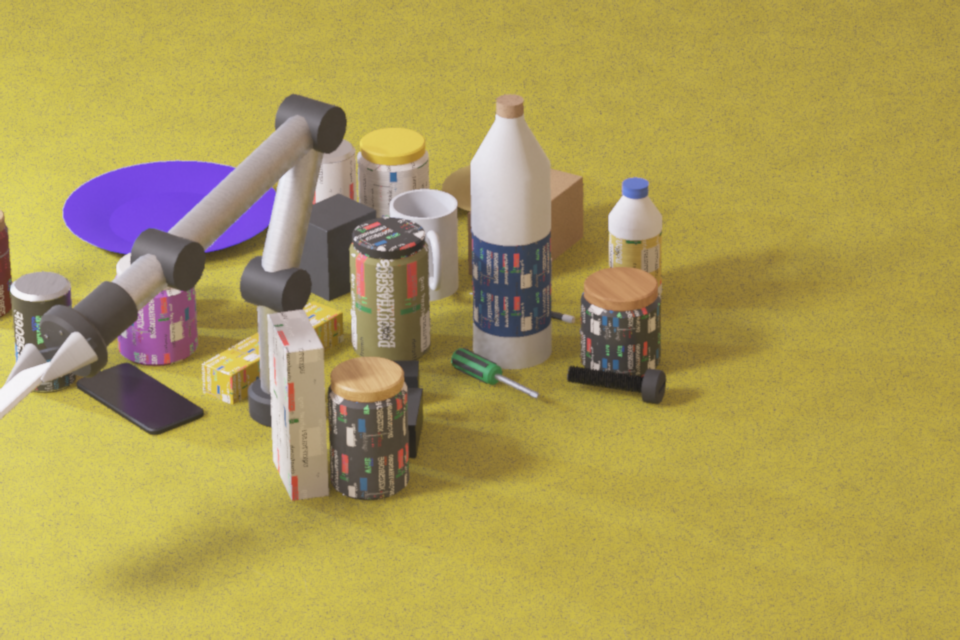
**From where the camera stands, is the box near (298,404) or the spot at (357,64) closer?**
The box near (298,404)

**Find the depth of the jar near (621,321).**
455 cm

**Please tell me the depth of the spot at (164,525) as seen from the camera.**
433 cm

